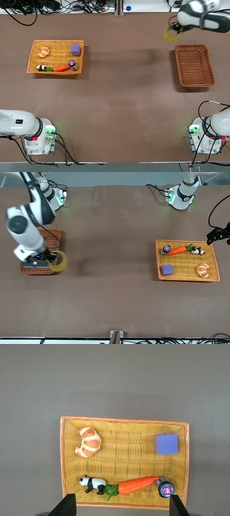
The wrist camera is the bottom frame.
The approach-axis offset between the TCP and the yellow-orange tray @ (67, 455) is 34.6 cm.
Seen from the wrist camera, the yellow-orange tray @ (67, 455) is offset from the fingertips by 20.0 cm left.
